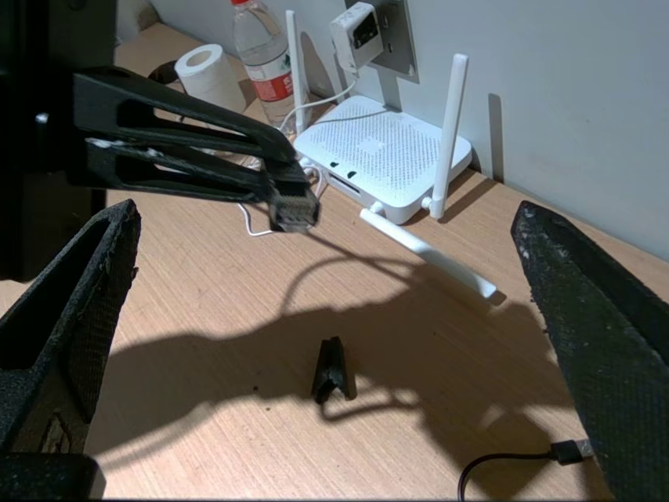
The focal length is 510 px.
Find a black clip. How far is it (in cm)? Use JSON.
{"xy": [331, 372], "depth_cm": 44.2}
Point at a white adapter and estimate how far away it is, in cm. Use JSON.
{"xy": [355, 34], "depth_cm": 53.6}
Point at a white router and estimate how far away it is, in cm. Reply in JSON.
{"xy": [381, 154], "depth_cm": 56.7}
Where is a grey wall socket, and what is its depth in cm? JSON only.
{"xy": [393, 37], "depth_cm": 54.4}
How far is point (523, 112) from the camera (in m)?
0.47
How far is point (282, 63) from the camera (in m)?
0.66
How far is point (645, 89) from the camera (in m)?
0.36
